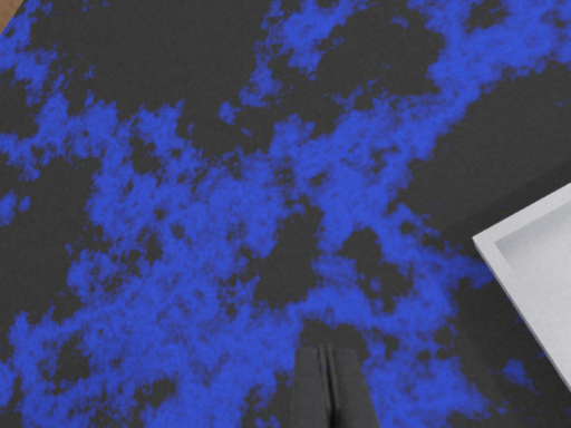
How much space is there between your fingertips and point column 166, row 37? The fingertips are 31.2 cm from point column 166, row 37.
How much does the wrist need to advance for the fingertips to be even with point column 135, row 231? Roughly 20.5 cm.
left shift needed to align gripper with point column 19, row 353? yep
